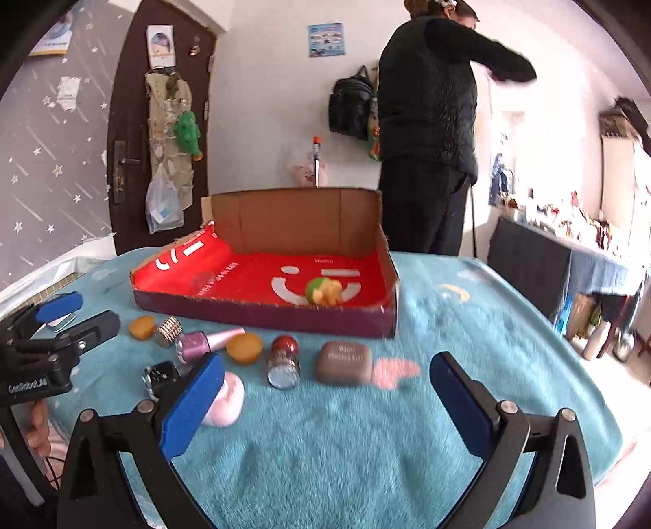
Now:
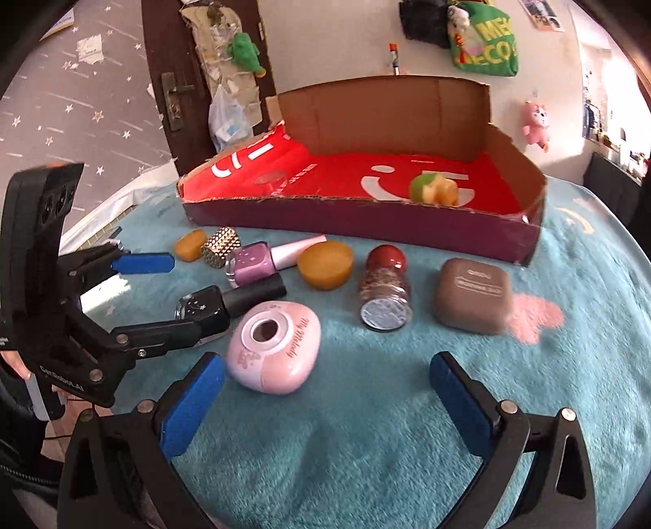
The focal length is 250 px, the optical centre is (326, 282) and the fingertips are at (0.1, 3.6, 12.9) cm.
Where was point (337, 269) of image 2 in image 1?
[253, 352]
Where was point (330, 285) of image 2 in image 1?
[248, 362]
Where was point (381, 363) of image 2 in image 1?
[283, 407]
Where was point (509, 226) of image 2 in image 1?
[371, 316]
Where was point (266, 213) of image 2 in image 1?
[201, 309]
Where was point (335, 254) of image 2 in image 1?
[251, 342]
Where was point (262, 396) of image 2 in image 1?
[211, 428]
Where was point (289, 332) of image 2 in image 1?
[225, 388]
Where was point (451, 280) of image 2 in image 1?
[326, 356]
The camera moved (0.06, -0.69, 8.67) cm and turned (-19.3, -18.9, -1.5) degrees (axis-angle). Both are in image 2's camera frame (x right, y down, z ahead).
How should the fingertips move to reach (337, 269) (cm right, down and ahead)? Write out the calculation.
Same point in image 1: (253, 352)
Lens distortion: small
Corrected for the turn = (253, 352) rotated by (19.3, 18.9, 1.5) degrees = (339, 264)
Shift in y = 264 - 269 = -5 px, too small to triangulate
Depth: about 15.8 cm
Right of the camera = (x - centre x) * depth / focal length = (337 - 326) * 15.8 / 250 = 0.7 cm
Down from the camera = (y - centre y) * depth / focal length = (269 - 282) * 15.8 / 250 = -0.8 cm
Offset = (right, down, depth) - fingertips = (0.7, -0.8, 15.8) - (0.1, 3.6, 12.9) = (0.6, -4.4, 2.9) cm
If I closed now, would that point be between the fingertips? no
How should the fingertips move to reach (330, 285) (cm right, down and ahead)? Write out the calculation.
Same point in image 1: (248, 362)
Lens distortion: too large to triangulate
Depth: about 16.0 cm
Right of the camera = (x - centre x) * depth / focal length = (330 - 326) * 16.0 / 250 = 0.3 cm
Down from the camera = (y - centre y) * depth / focal length = (285 - 282) * 16.0 / 250 = 0.2 cm
Offset = (right, down, depth) - fingertips = (0.3, 0.2, 16.0) - (0.1, 3.6, 12.9) = (0.2, -3.4, 3.1) cm
If I closed now, would that point be between the fingertips? no
